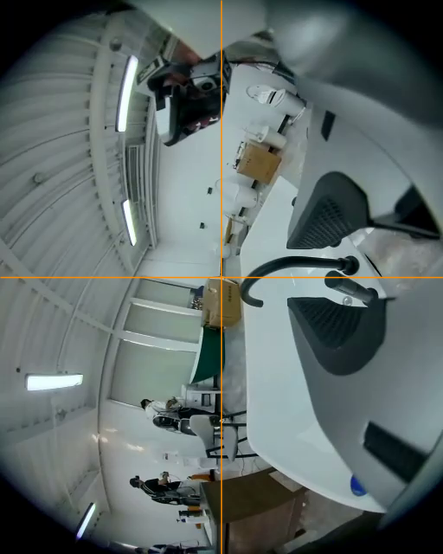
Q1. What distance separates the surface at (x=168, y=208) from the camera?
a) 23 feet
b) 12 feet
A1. b

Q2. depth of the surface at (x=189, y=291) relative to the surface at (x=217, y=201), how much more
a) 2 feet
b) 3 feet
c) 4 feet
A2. a

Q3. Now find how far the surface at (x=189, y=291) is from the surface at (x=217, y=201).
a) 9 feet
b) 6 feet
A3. a

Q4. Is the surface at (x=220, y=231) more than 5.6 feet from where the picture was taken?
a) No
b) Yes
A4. b

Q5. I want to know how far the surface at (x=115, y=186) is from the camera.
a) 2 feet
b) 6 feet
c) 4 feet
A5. b

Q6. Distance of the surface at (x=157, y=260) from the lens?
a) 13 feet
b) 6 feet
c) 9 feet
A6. a

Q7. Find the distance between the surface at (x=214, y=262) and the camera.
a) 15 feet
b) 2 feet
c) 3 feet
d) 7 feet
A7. a

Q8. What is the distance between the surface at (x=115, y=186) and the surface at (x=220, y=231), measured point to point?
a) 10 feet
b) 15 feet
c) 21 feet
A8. a

